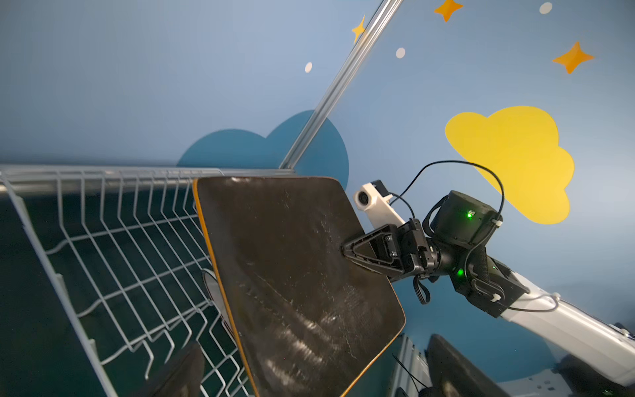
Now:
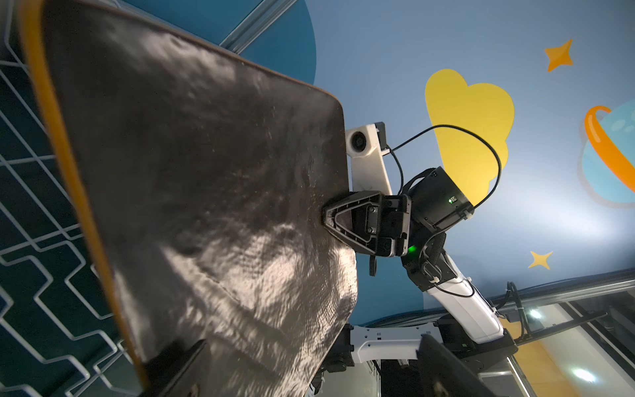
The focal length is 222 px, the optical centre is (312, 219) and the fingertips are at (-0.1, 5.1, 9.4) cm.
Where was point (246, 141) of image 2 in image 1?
[273, 211]
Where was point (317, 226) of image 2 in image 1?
[339, 258]
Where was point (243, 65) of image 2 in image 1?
[264, 179]
